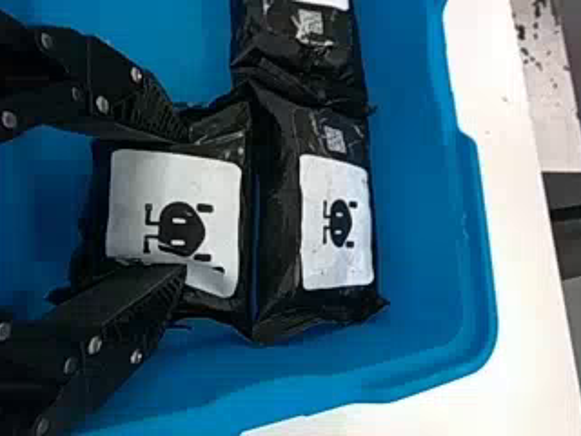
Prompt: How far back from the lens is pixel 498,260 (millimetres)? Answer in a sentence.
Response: The range from the camera to pixel 498,260 is 290 mm.

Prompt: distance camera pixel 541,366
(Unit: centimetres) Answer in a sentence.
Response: Seen from the camera, pixel 541,366 lies at a depth of 29.3 cm.

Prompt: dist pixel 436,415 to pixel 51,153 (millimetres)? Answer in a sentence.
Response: The estimated distance from pixel 51,153 to pixel 436,415 is 268 mm.

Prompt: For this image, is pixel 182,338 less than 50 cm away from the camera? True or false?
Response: true

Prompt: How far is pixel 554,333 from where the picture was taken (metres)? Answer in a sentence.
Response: In camera coordinates, pixel 554,333 has a depth of 0.304 m.

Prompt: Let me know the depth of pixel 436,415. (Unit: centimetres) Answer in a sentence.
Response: The depth of pixel 436,415 is 25.2 cm.

